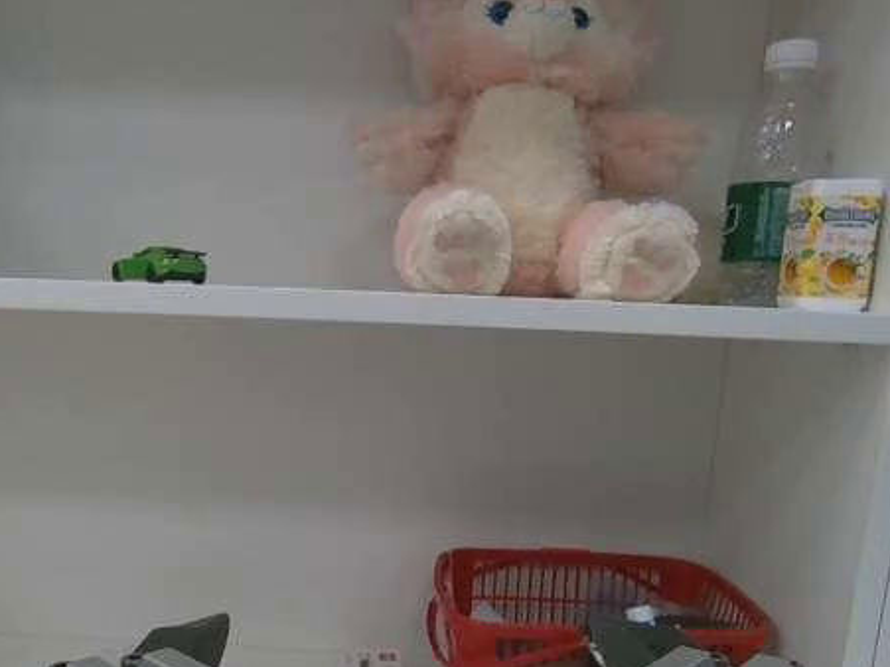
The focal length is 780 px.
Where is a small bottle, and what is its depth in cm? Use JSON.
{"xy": [784, 152], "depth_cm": 52.8}
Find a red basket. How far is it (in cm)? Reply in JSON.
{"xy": [547, 592], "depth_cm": 73.1}
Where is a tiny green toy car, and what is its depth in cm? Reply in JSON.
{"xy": [160, 263], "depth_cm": 50.4}
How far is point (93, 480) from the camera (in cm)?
73.7
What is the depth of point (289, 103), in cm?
66.5
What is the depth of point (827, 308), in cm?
48.5
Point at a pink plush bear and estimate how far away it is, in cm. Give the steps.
Pixel: (529, 54)
Endpoints: (360, 134), (699, 134)
Size in pixels = 699 - 360 = 339 px
Actual size ≈ 24.2 cm
Depth = focal length × actual size / size in pixels = 780 × 24.2 / 339 = 55.7 cm
